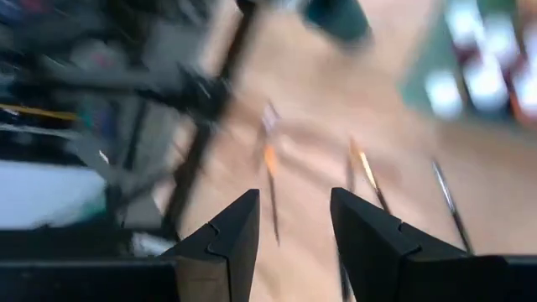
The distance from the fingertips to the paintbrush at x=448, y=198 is 0.302 m.
